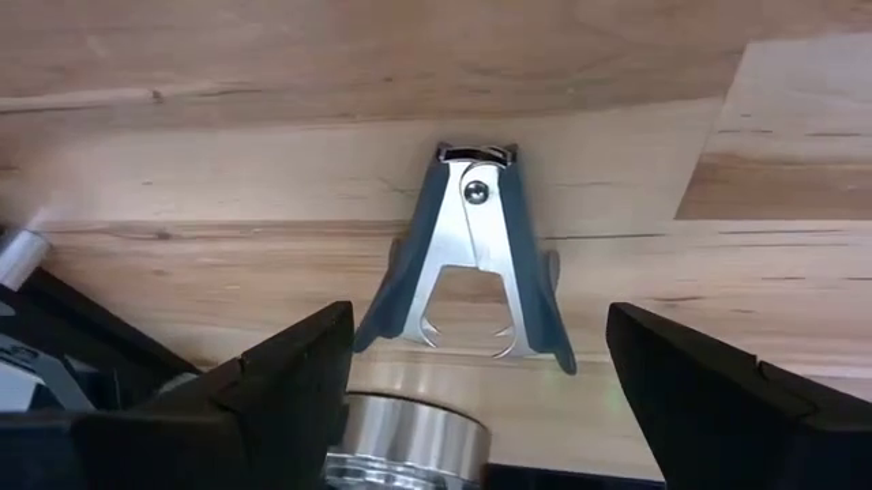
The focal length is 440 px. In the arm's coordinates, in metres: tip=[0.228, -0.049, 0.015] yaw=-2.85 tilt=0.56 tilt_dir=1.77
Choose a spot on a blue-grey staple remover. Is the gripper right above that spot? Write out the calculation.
Blue-grey staple remover: at (466, 259)
Where the gripper would land: (480, 245)
Gap right in the image ≈ -0.005 m
Gap up in the image ≈ 0.022 m (as if seen from straight overhead; perspective puts the point's pixel below the landing spot)
Image right, in the arm's axes = (cos(yaw), sin(yaw)) = (cos(-2.85), sin(-2.85)) = (-0.958, -0.287)
Image up, in the arm's axes = (-sin(yaw), cos(yaw)) = (0.287, -0.958)
Move = gap right × image right + gap up × image up = -0.005 × (-0.958, -0.287) + 0.022 × (0.287, -0.958) = (0.011, -0.020) m
New position = tip + move = (0.228, -0.049) + (0.011, -0.020) = (0.239, -0.069) m
Distance to move = √(0.011² + (-0.020)²) = 0.023 m
Lined up (within 0.02 m)? 0.023 ≥ 0.02, so no
